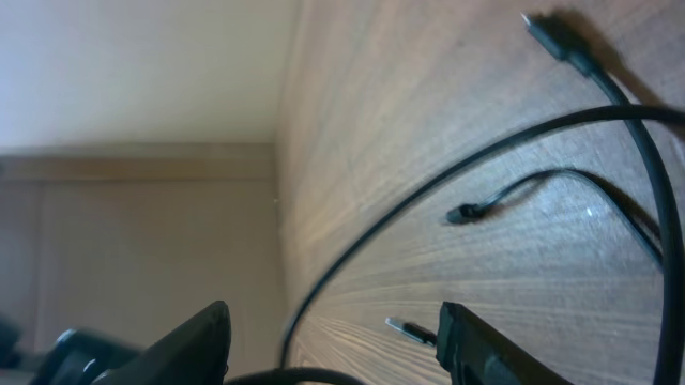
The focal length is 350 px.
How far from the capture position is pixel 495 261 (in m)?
0.184

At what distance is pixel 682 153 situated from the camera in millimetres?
106

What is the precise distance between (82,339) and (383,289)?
22.9 centimetres

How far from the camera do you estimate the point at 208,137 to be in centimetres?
96.2

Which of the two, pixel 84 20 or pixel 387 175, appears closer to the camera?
pixel 387 175

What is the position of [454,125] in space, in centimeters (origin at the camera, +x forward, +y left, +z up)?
(21.1, -7.0, 4.0)

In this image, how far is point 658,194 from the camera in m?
0.112

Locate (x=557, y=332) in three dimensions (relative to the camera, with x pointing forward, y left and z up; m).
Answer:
(0.150, -0.095, -0.061)

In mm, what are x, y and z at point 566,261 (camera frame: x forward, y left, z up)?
(144, -95, -29)

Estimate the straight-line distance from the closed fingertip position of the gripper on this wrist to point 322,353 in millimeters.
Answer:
521

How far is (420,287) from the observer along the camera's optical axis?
25.9 centimetres

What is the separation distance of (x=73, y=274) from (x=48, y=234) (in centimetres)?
12.2

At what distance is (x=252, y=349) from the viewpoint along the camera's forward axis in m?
0.886

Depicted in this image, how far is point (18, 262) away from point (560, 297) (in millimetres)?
1140

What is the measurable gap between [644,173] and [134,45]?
0.731 meters

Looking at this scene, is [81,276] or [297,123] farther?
[81,276]

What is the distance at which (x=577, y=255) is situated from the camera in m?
0.140

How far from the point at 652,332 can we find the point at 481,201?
3.59 inches

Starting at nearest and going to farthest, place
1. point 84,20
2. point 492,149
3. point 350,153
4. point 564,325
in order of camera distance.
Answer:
point 564,325 → point 492,149 → point 350,153 → point 84,20

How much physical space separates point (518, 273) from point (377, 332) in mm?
205

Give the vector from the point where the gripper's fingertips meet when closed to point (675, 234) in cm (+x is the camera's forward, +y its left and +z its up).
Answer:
(1.4, -10.6, 2.1)

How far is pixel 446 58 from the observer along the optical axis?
214 millimetres

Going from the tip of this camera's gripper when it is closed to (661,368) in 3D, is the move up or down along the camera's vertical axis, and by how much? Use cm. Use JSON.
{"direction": "down", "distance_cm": 2.3}

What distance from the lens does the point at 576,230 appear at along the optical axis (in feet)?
0.458

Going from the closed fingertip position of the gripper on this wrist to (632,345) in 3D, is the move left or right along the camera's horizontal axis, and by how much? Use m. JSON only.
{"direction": "right", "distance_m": 0.104}

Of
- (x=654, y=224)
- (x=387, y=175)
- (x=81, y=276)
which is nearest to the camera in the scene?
(x=654, y=224)

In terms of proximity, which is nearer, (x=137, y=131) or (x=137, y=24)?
(x=137, y=24)
